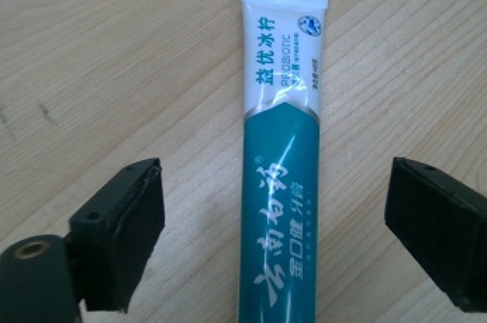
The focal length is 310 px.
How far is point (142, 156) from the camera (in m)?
0.15
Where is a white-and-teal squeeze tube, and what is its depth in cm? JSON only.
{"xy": [285, 16], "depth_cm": 15.4}
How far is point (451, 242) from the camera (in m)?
0.07
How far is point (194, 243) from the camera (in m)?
0.14
